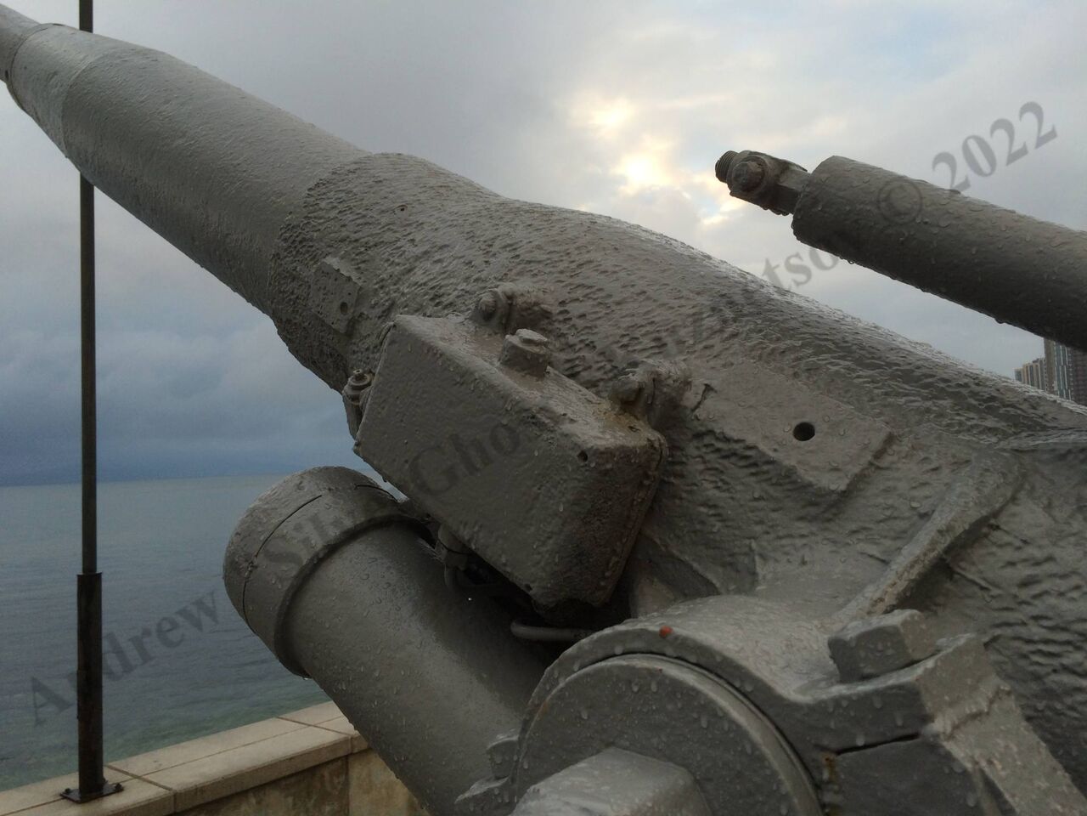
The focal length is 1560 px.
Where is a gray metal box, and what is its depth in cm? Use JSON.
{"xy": [509, 459], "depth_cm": 109.1}
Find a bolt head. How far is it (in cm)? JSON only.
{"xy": [881, 645], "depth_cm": 87.0}
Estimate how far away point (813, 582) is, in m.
1.03
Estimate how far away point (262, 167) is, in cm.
156.4
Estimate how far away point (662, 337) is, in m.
1.21
